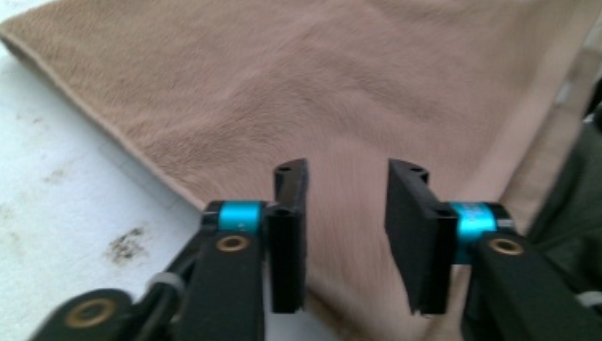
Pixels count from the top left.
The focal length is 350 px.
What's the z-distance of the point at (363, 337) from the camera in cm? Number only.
16.2

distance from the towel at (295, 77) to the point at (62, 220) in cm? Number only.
17.3

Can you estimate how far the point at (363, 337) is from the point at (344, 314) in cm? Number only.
1.3

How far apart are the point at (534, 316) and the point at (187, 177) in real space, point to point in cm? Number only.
18.7

